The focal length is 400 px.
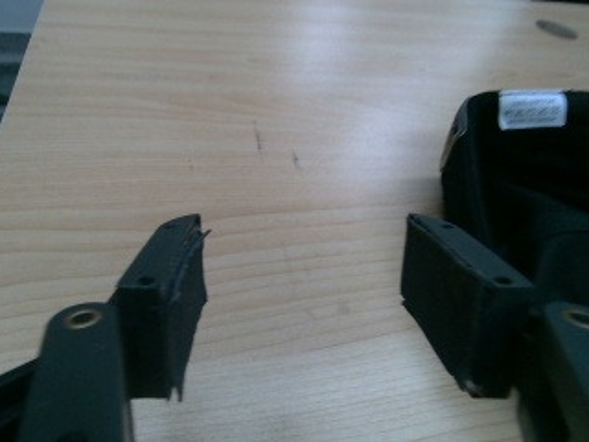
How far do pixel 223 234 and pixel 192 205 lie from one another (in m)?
0.025

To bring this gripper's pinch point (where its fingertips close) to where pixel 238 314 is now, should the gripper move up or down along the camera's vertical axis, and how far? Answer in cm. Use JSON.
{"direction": "down", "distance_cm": 3.3}

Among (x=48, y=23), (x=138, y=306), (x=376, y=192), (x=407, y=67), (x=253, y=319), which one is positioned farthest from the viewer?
(x=407, y=67)

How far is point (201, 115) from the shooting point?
0.843ft

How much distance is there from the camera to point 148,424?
5.39 inches

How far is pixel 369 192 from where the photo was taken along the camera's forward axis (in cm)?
24.0

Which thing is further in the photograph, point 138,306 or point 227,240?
point 227,240

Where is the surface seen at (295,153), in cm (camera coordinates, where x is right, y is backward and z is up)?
(0.0, -25.0, 4.2)

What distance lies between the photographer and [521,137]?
0.731 feet

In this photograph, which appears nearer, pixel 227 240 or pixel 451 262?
pixel 451 262

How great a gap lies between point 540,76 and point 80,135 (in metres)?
0.409

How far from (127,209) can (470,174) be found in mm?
175

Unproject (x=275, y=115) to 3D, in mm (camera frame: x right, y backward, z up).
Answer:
(-14, -273, 72)

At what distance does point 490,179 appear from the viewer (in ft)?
0.750

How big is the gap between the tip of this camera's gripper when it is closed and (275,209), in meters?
0.103

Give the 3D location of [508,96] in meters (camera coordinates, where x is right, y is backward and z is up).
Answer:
(0.111, -0.216, 0.065)

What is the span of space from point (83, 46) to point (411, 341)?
297 mm

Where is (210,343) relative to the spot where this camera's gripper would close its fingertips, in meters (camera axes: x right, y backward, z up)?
(-0.034, -0.046, -0.042)

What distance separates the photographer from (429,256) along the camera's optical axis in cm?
9.2

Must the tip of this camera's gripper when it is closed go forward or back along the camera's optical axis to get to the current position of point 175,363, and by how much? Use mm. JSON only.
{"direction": "back", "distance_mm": 41}

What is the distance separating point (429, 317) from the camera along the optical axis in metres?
0.091

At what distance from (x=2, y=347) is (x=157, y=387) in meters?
0.113

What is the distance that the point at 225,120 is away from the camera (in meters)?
0.258

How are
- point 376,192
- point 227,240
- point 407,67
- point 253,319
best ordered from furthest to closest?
1. point 407,67
2. point 376,192
3. point 227,240
4. point 253,319

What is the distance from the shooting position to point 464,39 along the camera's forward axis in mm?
426

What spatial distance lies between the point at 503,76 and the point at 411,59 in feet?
0.292

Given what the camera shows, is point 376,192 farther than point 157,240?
Yes
